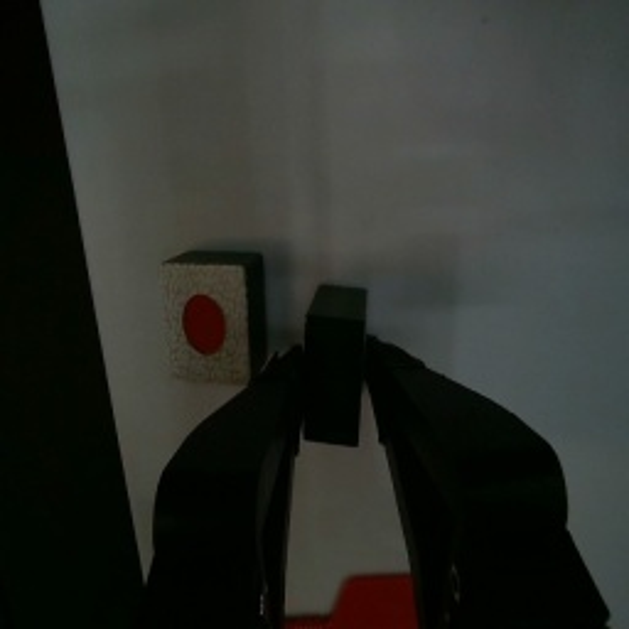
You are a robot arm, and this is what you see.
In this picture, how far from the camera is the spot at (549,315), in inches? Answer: 6 in
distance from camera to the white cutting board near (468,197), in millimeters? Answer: 144 mm
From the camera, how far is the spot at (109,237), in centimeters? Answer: 16 cm
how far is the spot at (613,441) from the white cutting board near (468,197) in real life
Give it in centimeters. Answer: 10 cm
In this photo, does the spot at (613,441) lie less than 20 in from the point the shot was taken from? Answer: Yep
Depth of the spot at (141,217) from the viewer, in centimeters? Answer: 16 cm
